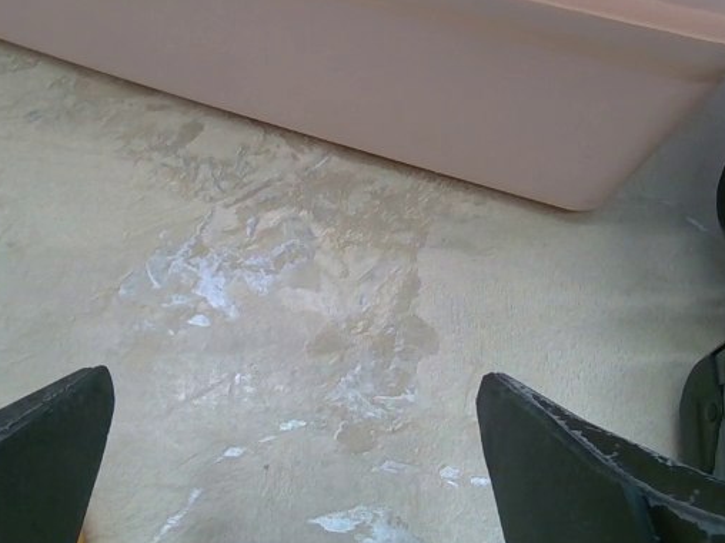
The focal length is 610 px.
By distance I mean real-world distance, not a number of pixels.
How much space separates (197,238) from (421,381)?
0.107m

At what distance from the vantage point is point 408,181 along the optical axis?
266 millimetres

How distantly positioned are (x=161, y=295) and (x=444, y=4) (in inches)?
5.78

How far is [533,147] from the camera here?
0.223m

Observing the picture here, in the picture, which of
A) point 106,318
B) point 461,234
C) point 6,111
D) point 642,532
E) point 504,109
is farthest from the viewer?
point 6,111

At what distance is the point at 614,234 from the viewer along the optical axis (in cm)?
25.7

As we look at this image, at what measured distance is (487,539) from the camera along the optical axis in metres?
0.200

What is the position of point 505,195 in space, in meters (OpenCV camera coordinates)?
(0.060, -0.032, 0.264)

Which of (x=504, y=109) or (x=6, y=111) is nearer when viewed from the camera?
(x=504, y=109)

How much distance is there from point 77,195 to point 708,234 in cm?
26.5

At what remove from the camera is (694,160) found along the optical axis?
0.275 metres

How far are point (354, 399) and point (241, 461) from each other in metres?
0.045

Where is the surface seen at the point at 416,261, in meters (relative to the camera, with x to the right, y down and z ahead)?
(0.021, -0.004, 0.248)

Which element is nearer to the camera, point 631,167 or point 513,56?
point 513,56

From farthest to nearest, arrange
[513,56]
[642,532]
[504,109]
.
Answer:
[504,109], [513,56], [642,532]

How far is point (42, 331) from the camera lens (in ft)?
0.753

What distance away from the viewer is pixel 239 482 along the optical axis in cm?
20.6

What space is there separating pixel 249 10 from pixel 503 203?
0.127m

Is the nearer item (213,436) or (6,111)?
(213,436)

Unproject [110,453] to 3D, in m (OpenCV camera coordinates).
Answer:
(-0.089, 0.064, 0.209)

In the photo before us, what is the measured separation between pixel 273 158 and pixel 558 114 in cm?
12.2

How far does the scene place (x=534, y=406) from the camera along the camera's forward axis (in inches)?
4.65

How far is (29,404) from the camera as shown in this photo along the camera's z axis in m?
0.113
